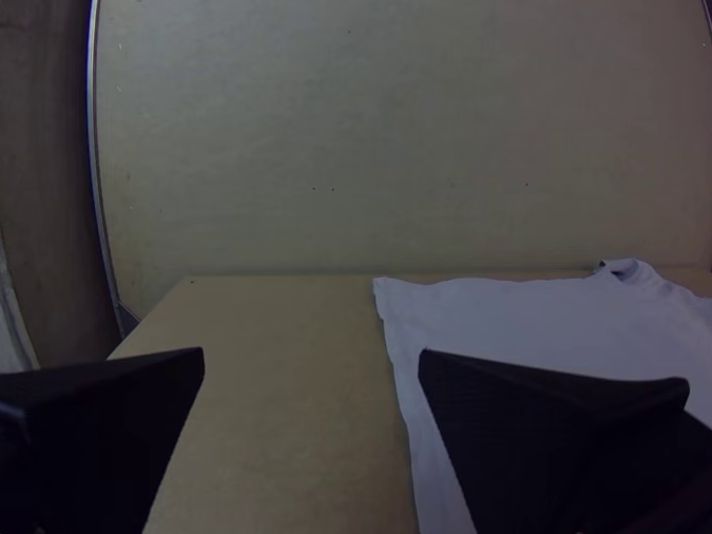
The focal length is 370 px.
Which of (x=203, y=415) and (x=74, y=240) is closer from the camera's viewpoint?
(x=203, y=415)

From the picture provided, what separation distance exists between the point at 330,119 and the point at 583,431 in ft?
1.768

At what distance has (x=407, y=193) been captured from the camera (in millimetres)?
564

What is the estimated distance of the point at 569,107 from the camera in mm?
526

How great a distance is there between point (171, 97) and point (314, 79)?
231mm

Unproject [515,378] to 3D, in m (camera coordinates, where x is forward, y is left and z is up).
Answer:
(0.068, -0.033, -0.023)

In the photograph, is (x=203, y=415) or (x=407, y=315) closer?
(x=203, y=415)

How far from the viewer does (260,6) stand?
17.61 inches

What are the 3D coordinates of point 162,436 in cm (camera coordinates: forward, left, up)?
(7.1, 4.4, -4.1)

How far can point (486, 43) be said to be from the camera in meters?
0.489

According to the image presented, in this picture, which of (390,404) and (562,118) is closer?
(390,404)

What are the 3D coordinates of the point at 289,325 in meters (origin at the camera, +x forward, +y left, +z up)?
(0.399, 0.073, -0.065)

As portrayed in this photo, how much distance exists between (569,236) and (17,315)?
0.948m

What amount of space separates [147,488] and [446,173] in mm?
567

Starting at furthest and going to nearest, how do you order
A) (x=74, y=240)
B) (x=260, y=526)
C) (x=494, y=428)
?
(x=74, y=240) → (x=260, y=526) → (x=494, y=428)

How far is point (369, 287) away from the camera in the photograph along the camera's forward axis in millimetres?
501

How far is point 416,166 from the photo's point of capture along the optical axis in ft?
1.808

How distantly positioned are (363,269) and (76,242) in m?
0.512

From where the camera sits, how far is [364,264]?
59.7 cm

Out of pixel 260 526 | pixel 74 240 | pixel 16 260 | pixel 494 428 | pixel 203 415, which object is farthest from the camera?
pixel 74 240

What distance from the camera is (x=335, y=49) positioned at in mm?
483

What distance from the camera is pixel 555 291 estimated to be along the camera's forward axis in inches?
19.40

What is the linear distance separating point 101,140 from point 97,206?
0.117 m
